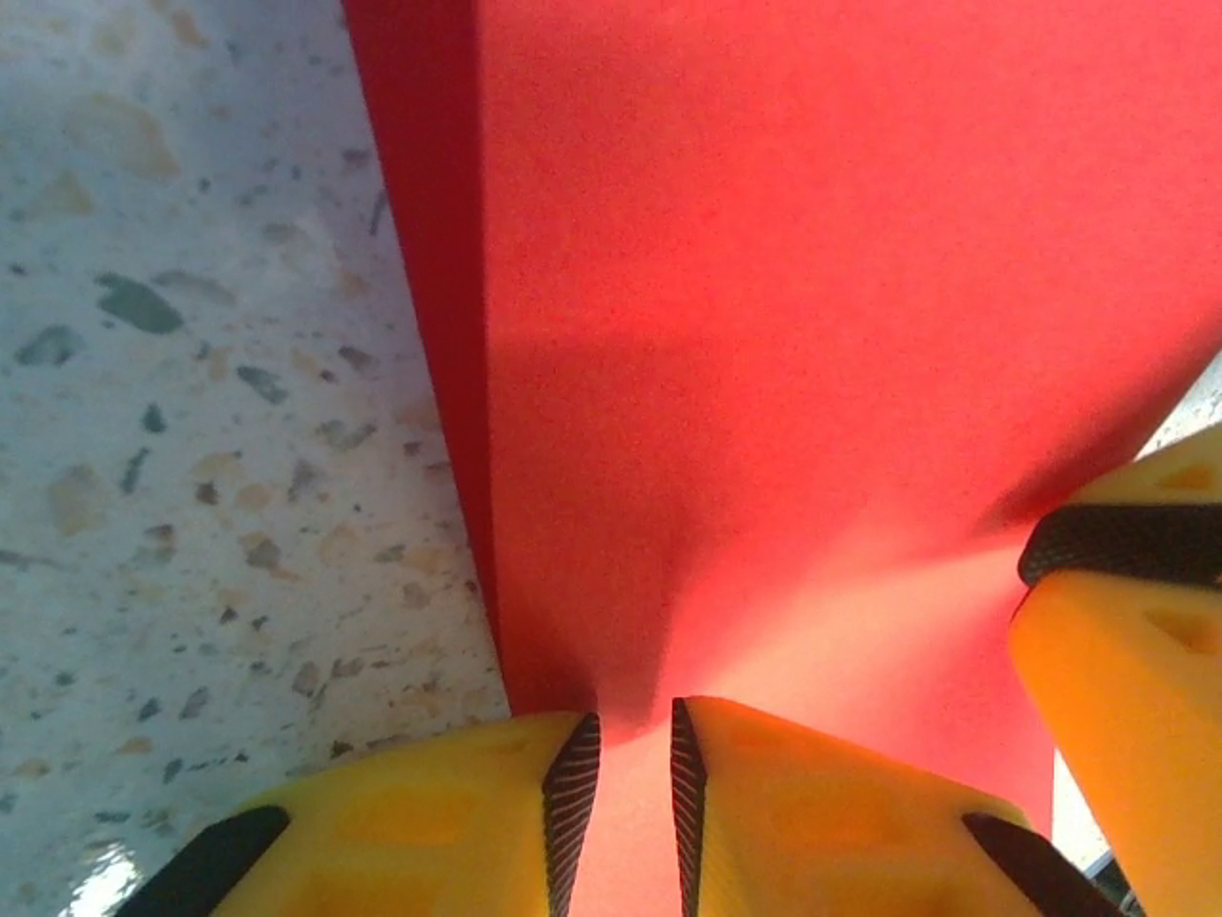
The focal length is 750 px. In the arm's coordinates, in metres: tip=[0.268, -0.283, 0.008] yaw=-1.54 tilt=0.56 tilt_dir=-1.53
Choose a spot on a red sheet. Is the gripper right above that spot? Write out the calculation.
Red sheet: at (799, 287)
Where the gripper would land: (621, 730)
Gap right in the picture: about 0.019 m
Gap up in the picture: about 0.053 m
Picture right, in the arm's axes = (cos(yaw), sin(yaw)) = (cos(-1.54), sin(-1.54)) = (0.031, -1.000)
Picture up, in the arm's axes = (-sin(yaw), cos(yaw)) = (1.000, 0.031)
Move = gap right * picture right + gap up * picture up = 0.019 * (0.031, -1.000) + 0.053 * (1.000, 0.031) = (0.054, -0.017) m
Target = tip + move = (0.268, -0.283) + (0.054, -0.017) = (0.322, -0.300) m
Distance to move = sqrt(0.054^2 + (-0.017)^2) = 0.057 m
Lined up (within 0.02 m)? 0.057 >= 0.02, so no
